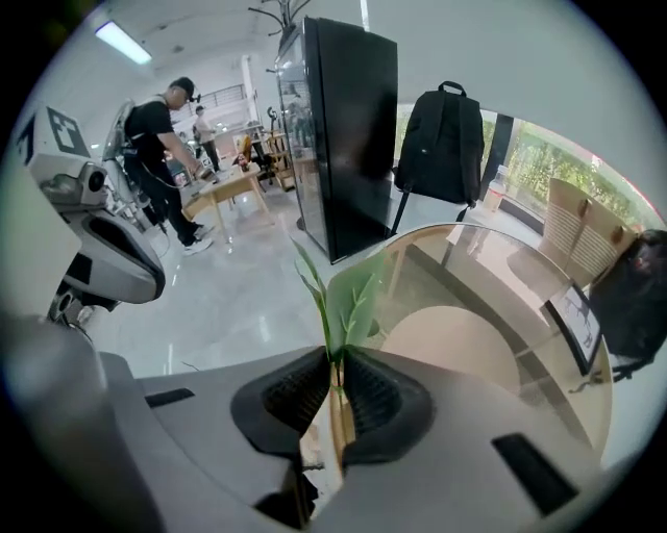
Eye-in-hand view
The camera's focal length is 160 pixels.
the spot at pixel x=405, y=140-to-spot at pixel x=318, y=235 depth gap	37 cm
the spot at pixel x=250, y=180 depth	107 cm
closer: the spot at pixel x=428, y=145 or the spot at pixel x=294, y=222	the spot at pixel x=428, y=145
the spot at pixel x=353, y=154 or the spot at pixel x=210, y=217 farther away	the spot at pixel x=210, y=217
the spot at pixel x=428, y=145 distance from the spot at pixel x=250, y=180	122 cm
